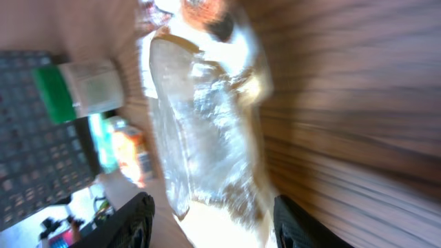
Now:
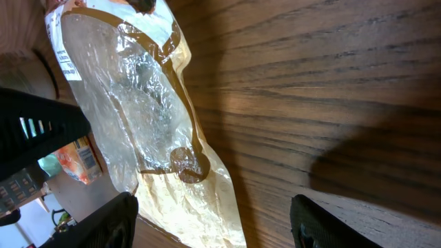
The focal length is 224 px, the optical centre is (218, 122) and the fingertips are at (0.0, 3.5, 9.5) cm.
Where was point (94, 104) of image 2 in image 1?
[163, 122]
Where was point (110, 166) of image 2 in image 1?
[168, 181]
